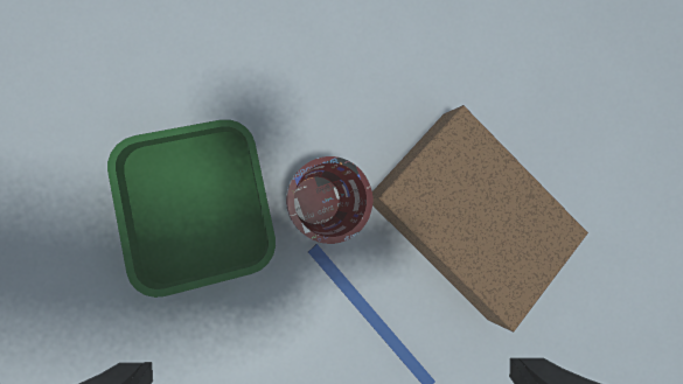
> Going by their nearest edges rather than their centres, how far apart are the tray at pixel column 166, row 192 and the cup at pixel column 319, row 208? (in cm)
1.1
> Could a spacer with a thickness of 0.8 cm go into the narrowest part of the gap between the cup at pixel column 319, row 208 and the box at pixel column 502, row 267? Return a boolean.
True
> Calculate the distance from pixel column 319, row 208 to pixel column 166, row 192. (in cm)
10.6
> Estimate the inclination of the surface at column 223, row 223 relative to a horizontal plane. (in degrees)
0
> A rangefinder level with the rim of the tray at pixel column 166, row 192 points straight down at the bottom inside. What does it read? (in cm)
2.1
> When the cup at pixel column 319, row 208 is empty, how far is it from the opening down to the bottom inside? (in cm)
5.3
